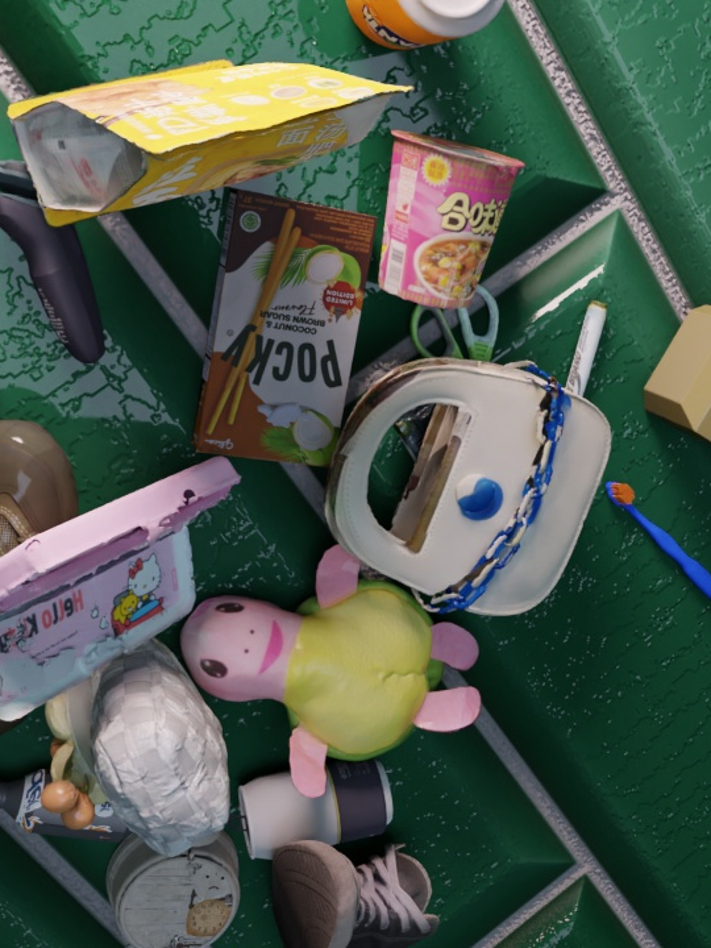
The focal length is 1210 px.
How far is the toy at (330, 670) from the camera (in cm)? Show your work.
Edges: (181, 631), (481, 706)
Actual span ≈ 23.7 cm
Span in the image = √((481 − 181)² + (706 − 631)²) = 309 px
Depth = focal length × actual span ÷ span in the image = 1210 × 23.7 ÷ 309 = 92.8 cm
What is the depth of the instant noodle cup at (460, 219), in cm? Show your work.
Edges: (459, 143), (421, 305)
Actual span ≈ 12.0 cm
Span in the image = √((459 − 421)² + (305 − 143)²) = 166 px
Depth = focal length × actual span ÷ span in the image = 1210 × 12.0 ÷ 166 = 87.5 cm
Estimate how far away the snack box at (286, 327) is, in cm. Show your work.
Edges: (303, 202), (266, 460)
Actual span ≈ 18.9 cm
Span in the image = √((303 − 266)² + (460 − 202)²) = 261 px
Depth = focal length × actual span ÷ span in the image = 1210 × 18.9 ÷ 261 = 87.6 cm
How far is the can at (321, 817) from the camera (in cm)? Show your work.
Edges: (240, 821), (391, 790)
Actual span ≈ 12.3 cm
Span in the image = √((391 − 240)² + (821 − 790)²) = 154 px
Depth = focal length × actual span ÷ span in the image = 1210 × 12.3 ÷ 154 = 96.6 cm
